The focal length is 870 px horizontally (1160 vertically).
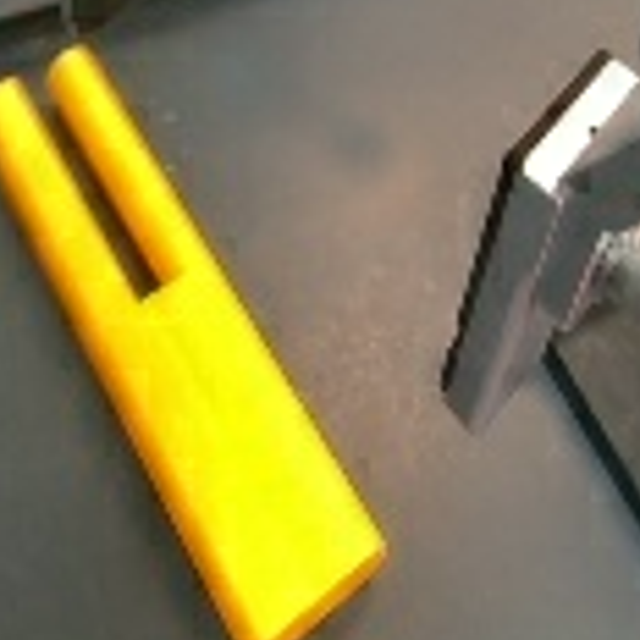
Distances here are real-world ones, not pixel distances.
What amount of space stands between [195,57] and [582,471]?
15.6 centimetres

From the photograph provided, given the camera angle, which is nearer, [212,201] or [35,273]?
[35,273]

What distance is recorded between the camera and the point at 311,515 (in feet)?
0.676

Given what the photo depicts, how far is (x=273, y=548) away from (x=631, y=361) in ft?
0.380

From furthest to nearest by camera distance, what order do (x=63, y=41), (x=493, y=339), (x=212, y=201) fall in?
1. (x=63, y=41)
2. (x=212, y=201)
3. (x=493, y=339)

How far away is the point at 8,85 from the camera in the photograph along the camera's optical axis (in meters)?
0.252

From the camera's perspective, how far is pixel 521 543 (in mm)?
230

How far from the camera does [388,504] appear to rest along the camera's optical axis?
228mm

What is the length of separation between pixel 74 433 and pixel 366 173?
0.113 metres

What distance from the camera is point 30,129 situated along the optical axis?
24.6 centimetres

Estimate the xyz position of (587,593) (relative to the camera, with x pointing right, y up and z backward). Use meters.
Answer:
(0.067, -0.052, -0.227)

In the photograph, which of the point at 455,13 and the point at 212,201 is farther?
the point at 455,13

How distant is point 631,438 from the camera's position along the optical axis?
0.793 ft

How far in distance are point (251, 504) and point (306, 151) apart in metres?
0.105

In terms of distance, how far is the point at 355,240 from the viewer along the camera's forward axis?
26.7 cm

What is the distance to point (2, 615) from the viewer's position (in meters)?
0.197

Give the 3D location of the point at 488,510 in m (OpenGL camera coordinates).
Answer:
(0.044, -0.038, -0.233)

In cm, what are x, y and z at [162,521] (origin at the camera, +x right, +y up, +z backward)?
(-4.0, -3.8, -21.5)

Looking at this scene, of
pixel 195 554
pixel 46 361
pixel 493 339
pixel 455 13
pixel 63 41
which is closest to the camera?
pixel 493 339

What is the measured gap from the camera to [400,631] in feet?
0.699

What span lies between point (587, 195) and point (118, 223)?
173 millimetres

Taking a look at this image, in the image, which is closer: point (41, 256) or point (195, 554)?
point (195, 554)

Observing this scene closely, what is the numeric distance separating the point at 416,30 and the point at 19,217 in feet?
0.492
